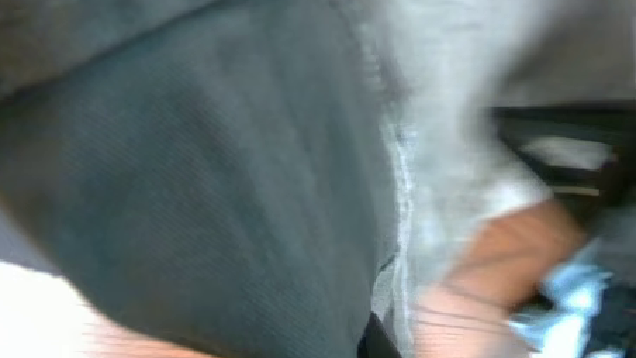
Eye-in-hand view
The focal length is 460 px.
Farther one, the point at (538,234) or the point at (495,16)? the point at (538,234)
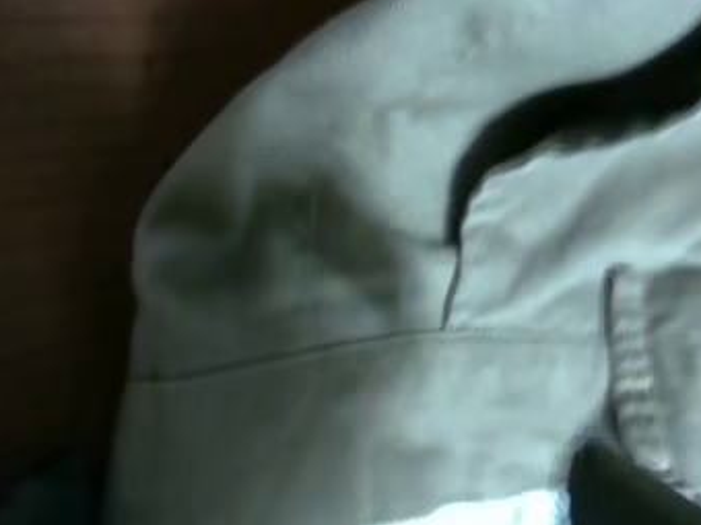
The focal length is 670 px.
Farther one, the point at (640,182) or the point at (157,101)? the point at (640,182)
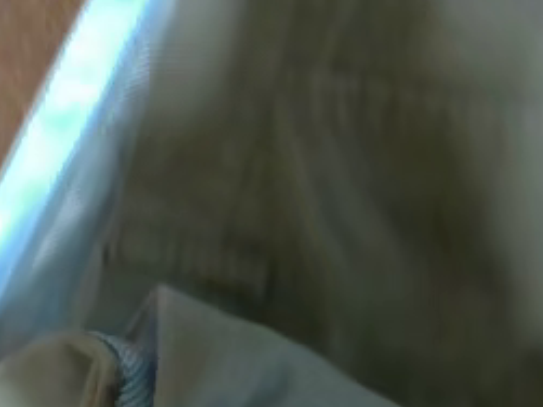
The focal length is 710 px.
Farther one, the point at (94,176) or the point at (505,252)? the point at (505,252)
